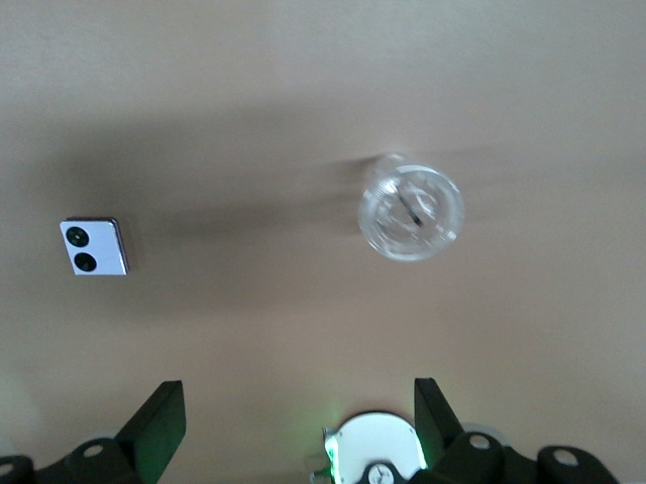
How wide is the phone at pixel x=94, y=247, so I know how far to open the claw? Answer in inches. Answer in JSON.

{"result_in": 3.1}

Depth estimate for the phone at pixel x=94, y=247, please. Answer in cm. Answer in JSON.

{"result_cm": 53.6}

